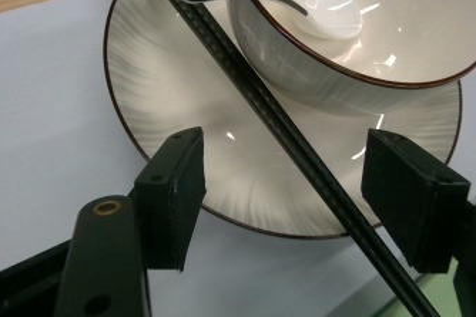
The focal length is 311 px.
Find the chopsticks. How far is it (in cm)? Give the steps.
Pixel: (293, 138)
Edges: (286, 152), (306, 138)
Apparent size = √((306 - 286)² + (152 - 138)²) = 24 px
Physical size ≈ 1.0 cm
Depth = focal length × physical size / apparent size = 311 × 1.0 / 24 = 13.0 cm
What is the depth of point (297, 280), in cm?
15.0
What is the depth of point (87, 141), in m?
0.152
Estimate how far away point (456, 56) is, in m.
0.130
